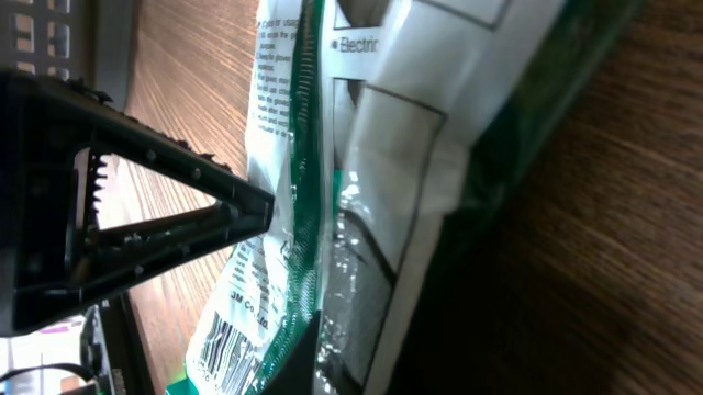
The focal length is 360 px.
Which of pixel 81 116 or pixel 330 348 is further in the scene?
pixel 81 116

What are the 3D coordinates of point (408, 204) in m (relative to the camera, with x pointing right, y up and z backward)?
(0.011, -0.002, -0.068)

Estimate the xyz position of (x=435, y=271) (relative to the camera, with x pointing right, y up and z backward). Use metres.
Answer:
(0.019, -0.016, -0.077)

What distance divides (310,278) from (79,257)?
0.222 feet

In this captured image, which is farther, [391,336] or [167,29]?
[167,29]

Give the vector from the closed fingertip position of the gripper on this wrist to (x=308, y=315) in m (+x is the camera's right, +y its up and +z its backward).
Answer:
(-0.012, -0.003, -0.019)

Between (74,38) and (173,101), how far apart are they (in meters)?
0.14

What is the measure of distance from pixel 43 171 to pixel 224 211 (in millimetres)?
54

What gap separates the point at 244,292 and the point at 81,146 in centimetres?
7.9

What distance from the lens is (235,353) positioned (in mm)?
148

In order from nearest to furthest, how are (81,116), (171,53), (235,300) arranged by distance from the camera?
(81,116) < (235,300) < (171,53)

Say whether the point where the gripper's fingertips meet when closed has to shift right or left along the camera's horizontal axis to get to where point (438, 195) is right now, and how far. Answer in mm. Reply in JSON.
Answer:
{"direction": "right", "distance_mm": 18}

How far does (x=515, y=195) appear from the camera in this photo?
72mm

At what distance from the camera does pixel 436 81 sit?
65mm

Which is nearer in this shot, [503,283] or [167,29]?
[503,283]

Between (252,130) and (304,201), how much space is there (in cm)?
4.3

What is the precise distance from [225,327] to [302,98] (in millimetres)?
104

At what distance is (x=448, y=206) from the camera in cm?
6.9

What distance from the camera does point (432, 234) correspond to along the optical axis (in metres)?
0.07

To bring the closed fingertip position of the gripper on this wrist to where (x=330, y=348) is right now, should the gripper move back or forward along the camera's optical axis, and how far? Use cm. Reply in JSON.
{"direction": "back", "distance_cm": 2.4}

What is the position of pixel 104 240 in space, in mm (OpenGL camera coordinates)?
(-78, -14, -113)

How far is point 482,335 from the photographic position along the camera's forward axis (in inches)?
3.07

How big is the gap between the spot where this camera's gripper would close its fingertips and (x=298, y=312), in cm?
2.9

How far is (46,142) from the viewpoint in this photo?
3.48 inches

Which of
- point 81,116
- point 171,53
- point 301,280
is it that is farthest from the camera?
point 171,53

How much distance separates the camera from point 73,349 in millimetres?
336

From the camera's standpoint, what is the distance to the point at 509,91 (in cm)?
6.4
